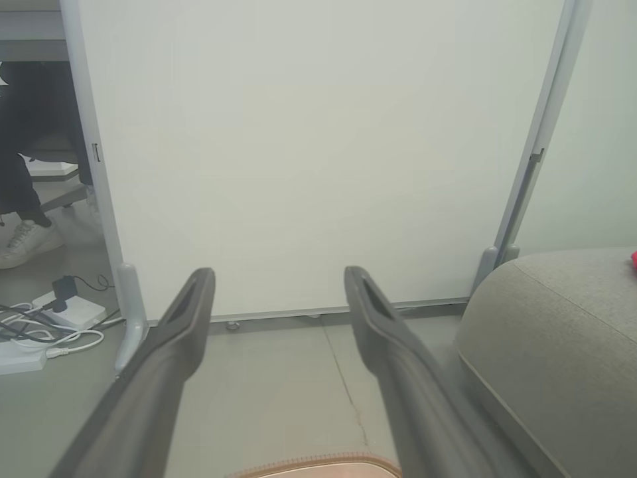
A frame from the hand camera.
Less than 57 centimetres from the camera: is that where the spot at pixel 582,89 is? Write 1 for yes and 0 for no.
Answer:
0
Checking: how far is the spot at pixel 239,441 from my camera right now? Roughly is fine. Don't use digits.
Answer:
Sixty centimetres
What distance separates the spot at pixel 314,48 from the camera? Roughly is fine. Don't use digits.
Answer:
Sixty centimetres
